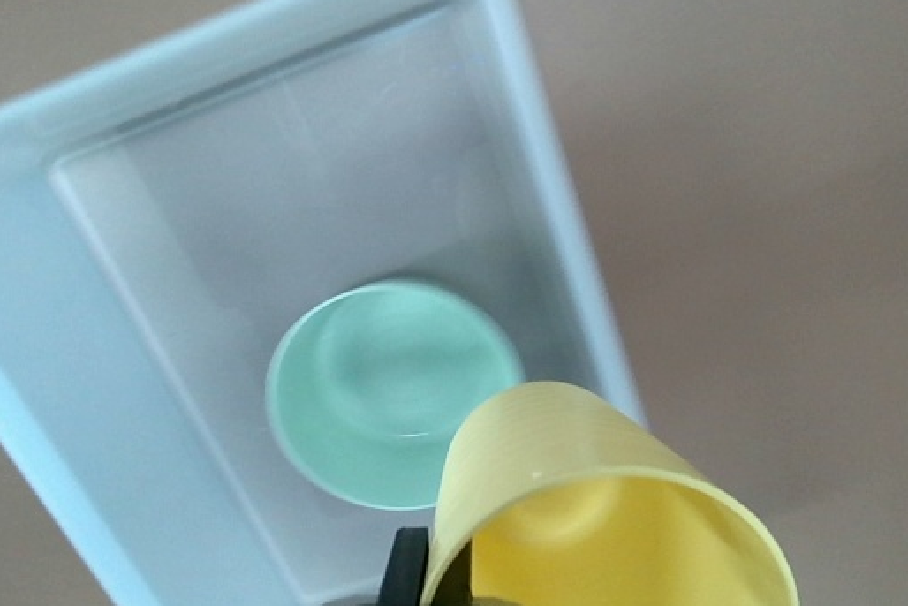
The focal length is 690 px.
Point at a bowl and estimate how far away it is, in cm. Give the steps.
Pixel: (380, 384)
Endpoints: (313, 483), (449, 294)
Span in pixels = sqrt((449 - 313)**2 + (483 - 294)**2) = 233 px
Physical span ~ 12.1 cm
Depth = focal length * physical span / span in pixels = 690 * 12.1 / 233 = 35.8 cm
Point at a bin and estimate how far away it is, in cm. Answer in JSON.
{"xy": [9, 269], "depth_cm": 30.2}
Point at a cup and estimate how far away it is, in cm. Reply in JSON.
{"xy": [629, 557], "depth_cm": 20.5}
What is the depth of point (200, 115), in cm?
32.4
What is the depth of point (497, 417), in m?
0.19
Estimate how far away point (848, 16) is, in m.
0.31
